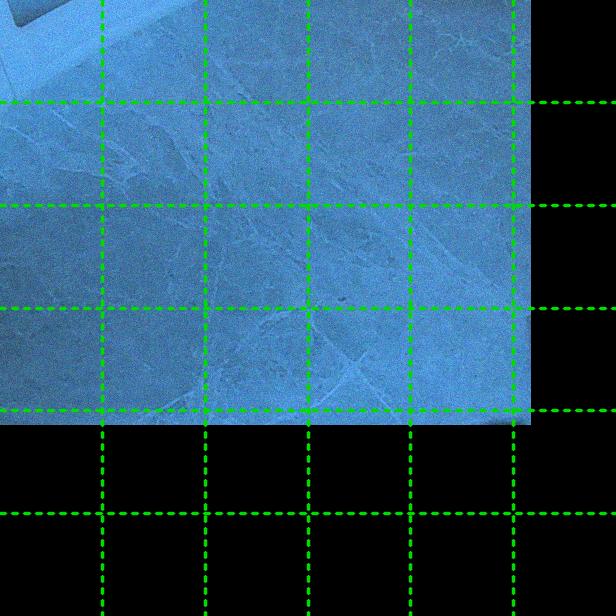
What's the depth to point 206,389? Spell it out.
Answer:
twenty-eight centimetres
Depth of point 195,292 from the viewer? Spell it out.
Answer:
twenty-nine centimetres
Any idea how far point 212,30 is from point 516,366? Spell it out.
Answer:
twenty-four centimetres
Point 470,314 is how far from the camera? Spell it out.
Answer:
thirty-four centimetres
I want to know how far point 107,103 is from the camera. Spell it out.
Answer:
thirty-one centimetres
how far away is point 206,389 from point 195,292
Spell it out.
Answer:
four centimetres
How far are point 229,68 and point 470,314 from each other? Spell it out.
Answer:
eighteen centimetres
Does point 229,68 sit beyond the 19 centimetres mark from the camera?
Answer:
yep
